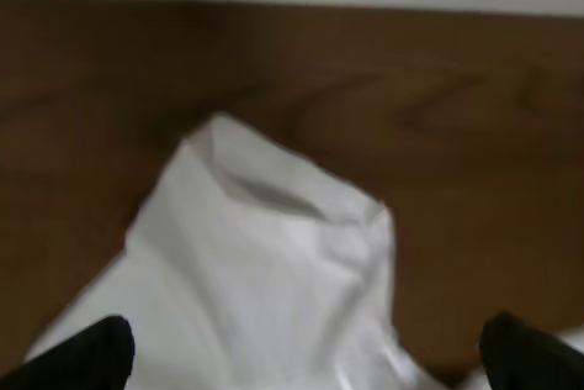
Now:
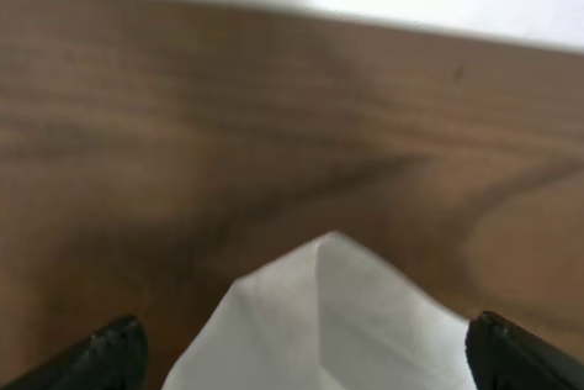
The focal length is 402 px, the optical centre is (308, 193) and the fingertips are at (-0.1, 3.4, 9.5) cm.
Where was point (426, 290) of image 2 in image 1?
[277, 142]
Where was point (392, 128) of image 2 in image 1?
[263, 66]
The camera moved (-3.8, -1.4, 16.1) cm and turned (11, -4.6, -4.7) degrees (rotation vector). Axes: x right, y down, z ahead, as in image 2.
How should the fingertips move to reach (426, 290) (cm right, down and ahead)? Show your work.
Match in image 1: (277, 142)
Lens distortion: small
Without the rotation = (277, 142) rotated by (-11, 4.6, 4.7) degrees = (311, 218)
Disparity in x = 311 - 426 = -115 px
Pixels from centre = 311 - 308 = 3 px
Depth = (focal length * move right - pixels from centre * move ahead) / disparity = (402 * (-3.8) - 3 * 16.1) / (-115) = (-1527.6 - 48.3) / (-115) = -1575.9 / (-115) = 13.7 cm
Right of the camera = (x - centre x) * depth / focal length = (426 - 308) * 13.7 / 402 = 4.0 cm
Down from the camera = (y - centre y) * depth / focal length = (290 - 193) * 13.7 / 402 = 3.3 cm
Offset = (right, down, depth) - fingertips = (4.0, 3.3, 13.7) - (-0.1, 3.4, 9.5) = (4.1, -0.1, 4.2) cm
Between the fingers? no
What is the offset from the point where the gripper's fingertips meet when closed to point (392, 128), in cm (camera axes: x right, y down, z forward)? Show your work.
Match in image 1: (263, 66)
Lens distortion: small
Without the rotation = (263, 66) rotated by (-11, 4.6, 4.7) degrees = (304, 146)
Disparity in x = 304 - 392 = -88 px
Pixels from centre = 304 - 308 = -4 px
Depth = (focal length * move right - pixels from centre * move ahead) / disparity = (402 * (-3.8) - (-4) * 16.1) / (-88) = (-1527.6 - (-64.4)) / (-88) = -1463.2 / (-88) = 16.6 cm
Right of the camera = (x - centre x) * depth / focal length = (392 - 308) * 16.6 / 402 = 3.5 cm
Down from the camera = (y - centre y) * depth / focal length = (128 - 193) * 16.6 / 402 = -2.7 cm
Offset = (right, down, depth) - fingertips = (3.5, -2.7, 16.6) - (-0.1, 3.4, 9.5) = (3.6, -6.1, 7.1) cm
Between the fingers? no
